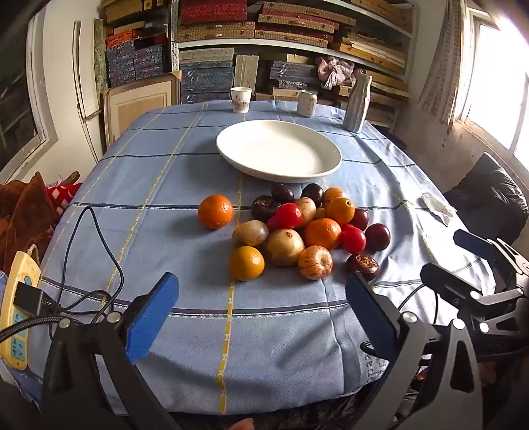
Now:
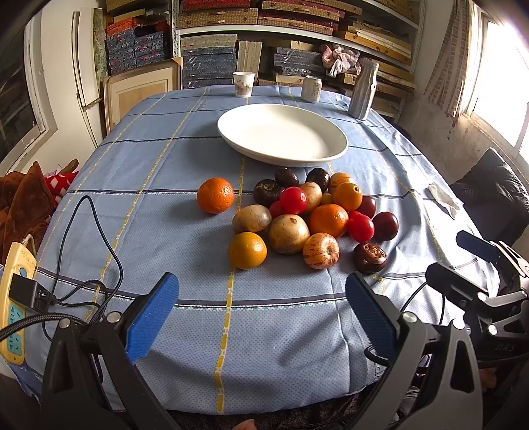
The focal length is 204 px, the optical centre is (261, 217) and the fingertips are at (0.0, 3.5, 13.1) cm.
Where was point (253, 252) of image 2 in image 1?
[252, 264]
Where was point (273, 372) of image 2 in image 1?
[272, 374]
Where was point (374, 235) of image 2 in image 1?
[365, 246]
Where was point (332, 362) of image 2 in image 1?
[327, 364]
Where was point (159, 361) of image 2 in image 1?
[165, 366]
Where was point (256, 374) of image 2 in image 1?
[255, 376]
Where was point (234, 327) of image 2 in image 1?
[235, 334]
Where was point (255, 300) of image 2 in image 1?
[254, 309]
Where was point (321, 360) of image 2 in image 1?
[316, 362]
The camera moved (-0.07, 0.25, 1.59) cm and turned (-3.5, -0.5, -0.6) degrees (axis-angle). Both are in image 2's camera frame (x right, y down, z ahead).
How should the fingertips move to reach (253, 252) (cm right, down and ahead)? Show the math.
Match in image 1: (252, 264)
Lens distortion: small
Without the rotation = (252, 264) rotated by (3.5, 0.5, 0.6) degrees = (253, 251)
Disparity in y = 251 - 252 = -1 px, too small to triangulate
Depth: about 18.9 cm
Right of the camera = (x - centre x) * depth / focal length = (253 - 261) * 18.9 / 204 = -0.7 cm
Down from the camera = (y - centre y) * depth / focal length = (252 - 217) * 18.9 / 204 = 3.2 cm
Offset = (right, down, depth) - fingertips = (-0.7, 3.2, 18.9) - (0.0, 3.5, 13.1) = (-0.7, -0.3, 5.8) cm
Between the fingers? no
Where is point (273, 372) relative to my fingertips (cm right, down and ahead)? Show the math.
Match in image 1: (272, 374)
Lens distortion: too large to triangulate
Depth: about 12.5 cm
Right of the camera: about 1.0 cm
Down from the camera: about 12.1 cm
Offset = (right, down, depth) - fingertips = (1.0, 12.1, 12.5) - (0.0, 3.5, 13.1) = (1.0, 8.6, -0.6) cm
Between the fingers? no
